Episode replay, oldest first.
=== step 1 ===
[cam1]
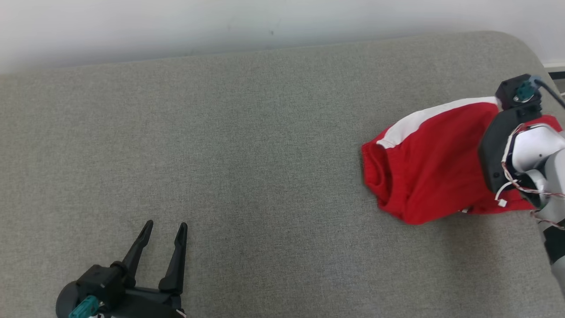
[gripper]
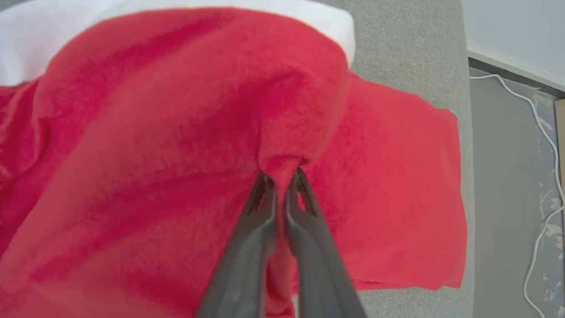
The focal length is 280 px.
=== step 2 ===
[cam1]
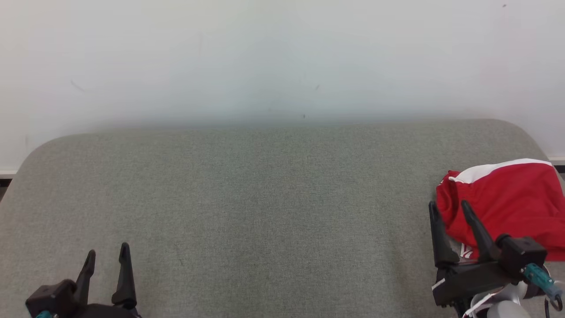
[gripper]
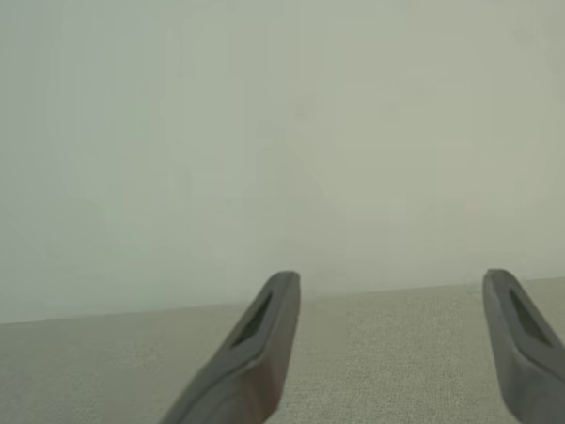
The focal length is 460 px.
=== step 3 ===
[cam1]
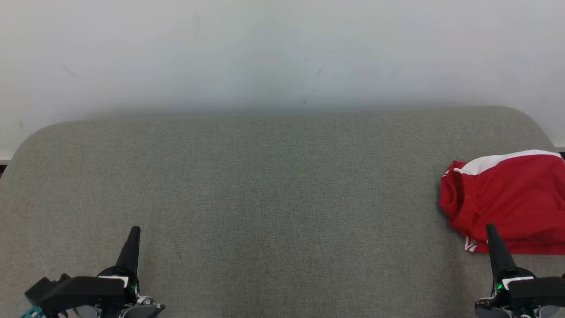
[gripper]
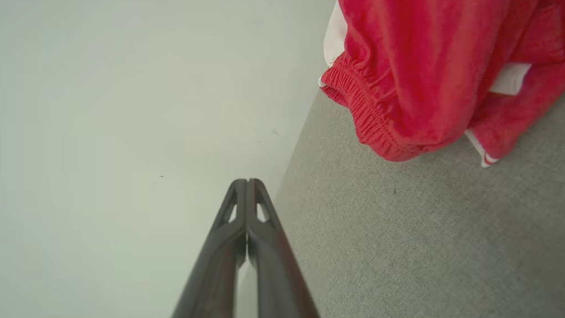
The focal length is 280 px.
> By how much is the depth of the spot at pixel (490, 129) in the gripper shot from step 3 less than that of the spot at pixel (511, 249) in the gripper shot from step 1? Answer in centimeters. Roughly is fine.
61cm
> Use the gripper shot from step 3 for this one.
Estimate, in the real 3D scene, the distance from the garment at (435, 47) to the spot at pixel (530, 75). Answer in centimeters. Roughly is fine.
4cm
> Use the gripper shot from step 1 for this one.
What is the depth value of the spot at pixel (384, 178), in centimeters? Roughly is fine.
18cm
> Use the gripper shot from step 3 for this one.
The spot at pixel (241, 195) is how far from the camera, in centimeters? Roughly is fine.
9cm
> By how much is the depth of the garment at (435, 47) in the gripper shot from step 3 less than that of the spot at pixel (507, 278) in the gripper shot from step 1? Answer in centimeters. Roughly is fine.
59cm
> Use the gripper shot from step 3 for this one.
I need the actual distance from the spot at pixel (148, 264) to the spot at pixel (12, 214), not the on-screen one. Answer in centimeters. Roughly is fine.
38cm
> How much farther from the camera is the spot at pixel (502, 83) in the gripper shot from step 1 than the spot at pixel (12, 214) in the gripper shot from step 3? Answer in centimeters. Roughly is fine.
15cm
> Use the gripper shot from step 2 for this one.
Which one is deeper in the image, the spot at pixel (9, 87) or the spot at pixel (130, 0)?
the spot at pixel (9, 87)
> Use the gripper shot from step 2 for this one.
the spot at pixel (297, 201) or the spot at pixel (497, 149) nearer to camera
the spot at pixel (497, 149)
